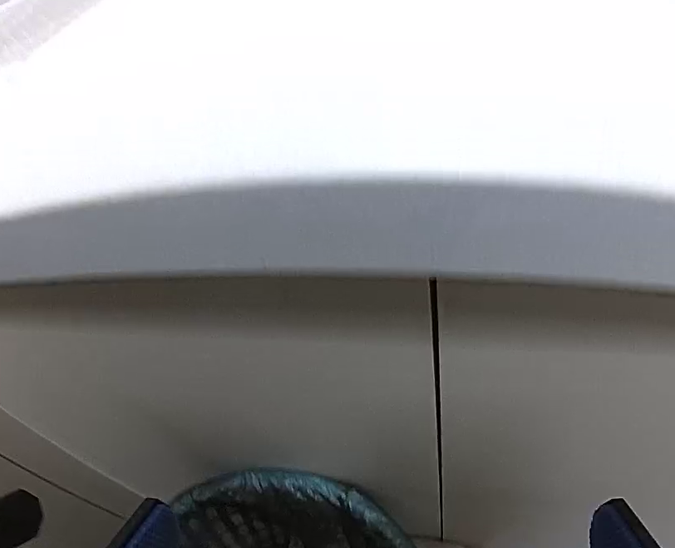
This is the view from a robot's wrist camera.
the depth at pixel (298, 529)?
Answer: 0.470 metres
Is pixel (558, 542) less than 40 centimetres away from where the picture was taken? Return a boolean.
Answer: False
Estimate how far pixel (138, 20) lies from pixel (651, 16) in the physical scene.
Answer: 0.270 metres
